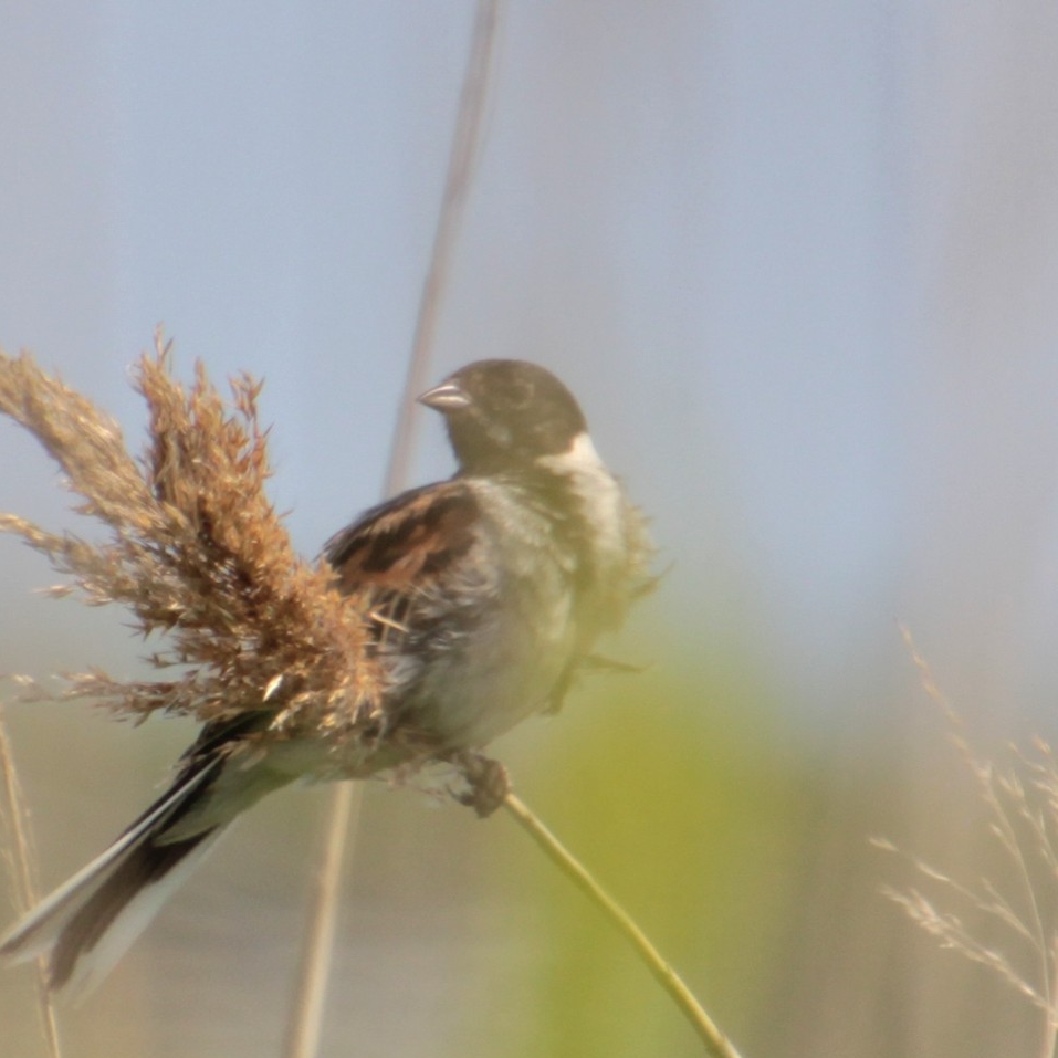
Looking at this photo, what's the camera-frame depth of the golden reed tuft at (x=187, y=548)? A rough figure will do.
approximately 34 cm
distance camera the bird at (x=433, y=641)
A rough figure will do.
approximately 44 cm
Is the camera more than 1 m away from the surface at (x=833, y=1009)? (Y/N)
N
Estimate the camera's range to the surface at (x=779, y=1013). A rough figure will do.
approximately 45 cm
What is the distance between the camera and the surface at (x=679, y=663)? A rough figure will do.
approximately 37 cm
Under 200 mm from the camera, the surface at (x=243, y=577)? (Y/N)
N
